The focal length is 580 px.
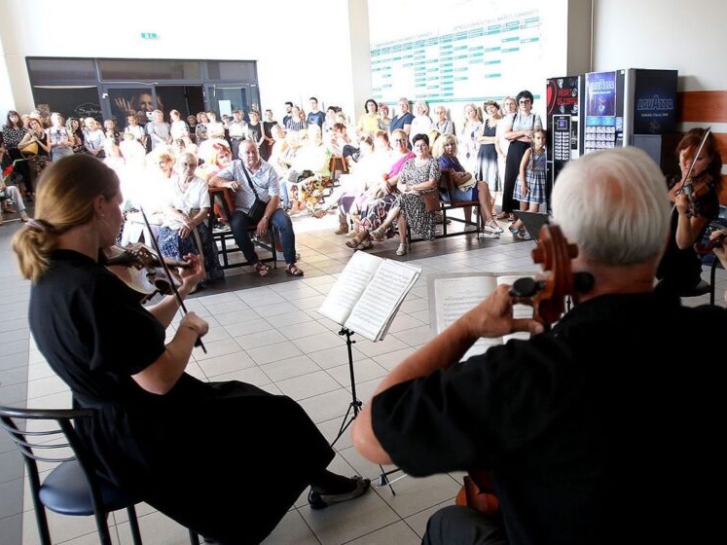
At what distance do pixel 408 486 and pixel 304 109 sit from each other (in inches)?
485

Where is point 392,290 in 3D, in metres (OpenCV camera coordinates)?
(0.10, 0.06, 2.08)

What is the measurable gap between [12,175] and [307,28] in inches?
267

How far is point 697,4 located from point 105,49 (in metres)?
11.4

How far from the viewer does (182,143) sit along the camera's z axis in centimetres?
754

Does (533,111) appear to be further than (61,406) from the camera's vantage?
Yes

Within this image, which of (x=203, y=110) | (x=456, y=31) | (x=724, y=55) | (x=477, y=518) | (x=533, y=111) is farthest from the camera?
(x=203, y=110)

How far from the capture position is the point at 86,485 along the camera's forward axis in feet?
5.68

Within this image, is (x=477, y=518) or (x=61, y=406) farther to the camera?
(x=61, y=406)

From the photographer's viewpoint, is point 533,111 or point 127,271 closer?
point 127,271

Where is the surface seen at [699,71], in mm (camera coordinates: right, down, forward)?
(3074, -1839, 5386)

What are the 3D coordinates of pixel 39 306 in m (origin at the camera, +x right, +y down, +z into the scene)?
(-0.88, 0.09, 1.58)

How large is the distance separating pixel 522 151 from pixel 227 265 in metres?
3.74

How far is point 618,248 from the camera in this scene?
95cm

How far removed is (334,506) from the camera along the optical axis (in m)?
2.33

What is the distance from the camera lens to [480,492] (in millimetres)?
1562

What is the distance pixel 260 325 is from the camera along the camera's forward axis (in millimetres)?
4293

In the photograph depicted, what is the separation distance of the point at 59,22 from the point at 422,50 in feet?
24.9

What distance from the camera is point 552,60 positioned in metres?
6.66

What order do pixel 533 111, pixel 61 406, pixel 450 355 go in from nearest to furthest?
pixel 450 355
pixel 61 406
pixel 533 111

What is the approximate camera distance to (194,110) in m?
14.1

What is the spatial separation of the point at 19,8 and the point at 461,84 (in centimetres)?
895

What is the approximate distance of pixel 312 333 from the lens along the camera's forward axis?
4073 millimetres
